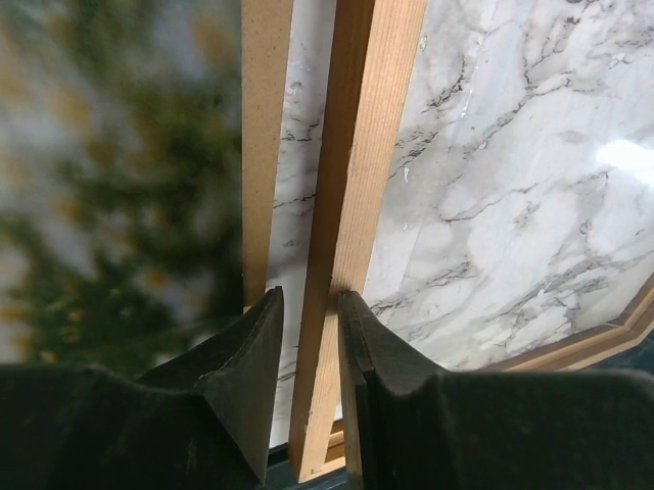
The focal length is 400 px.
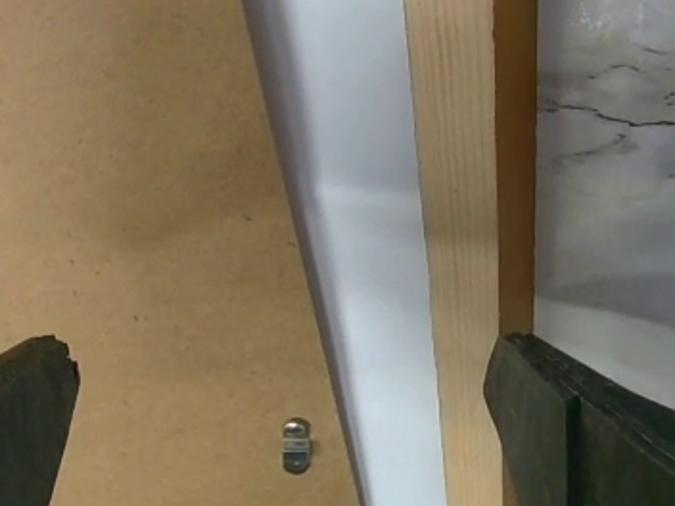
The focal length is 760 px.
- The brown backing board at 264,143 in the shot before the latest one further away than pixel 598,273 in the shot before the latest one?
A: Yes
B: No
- B
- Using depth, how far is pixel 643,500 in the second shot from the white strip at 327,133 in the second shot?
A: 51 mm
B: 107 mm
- B
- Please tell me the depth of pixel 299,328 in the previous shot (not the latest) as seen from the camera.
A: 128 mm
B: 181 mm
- B
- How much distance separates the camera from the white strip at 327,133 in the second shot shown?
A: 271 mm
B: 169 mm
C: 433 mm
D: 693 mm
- B
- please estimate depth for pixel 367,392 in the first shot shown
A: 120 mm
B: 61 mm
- B
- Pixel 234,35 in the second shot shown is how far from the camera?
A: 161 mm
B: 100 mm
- A
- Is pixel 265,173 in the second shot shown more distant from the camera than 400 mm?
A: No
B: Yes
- A
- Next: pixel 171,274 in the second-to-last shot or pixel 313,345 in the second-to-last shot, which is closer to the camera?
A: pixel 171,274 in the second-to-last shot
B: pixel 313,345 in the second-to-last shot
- A
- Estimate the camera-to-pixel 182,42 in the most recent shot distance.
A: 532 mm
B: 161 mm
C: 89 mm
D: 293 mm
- B
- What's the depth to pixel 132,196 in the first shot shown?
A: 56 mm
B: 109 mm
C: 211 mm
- B
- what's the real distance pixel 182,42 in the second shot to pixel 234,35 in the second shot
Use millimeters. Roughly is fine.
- 11 mm
